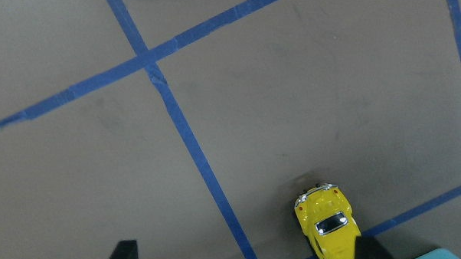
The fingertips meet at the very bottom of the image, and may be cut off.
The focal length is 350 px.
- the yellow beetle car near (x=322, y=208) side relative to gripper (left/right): right
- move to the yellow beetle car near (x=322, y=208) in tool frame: right by 6.6 cm; down by 2.0 cm; forward by 10.5 cm
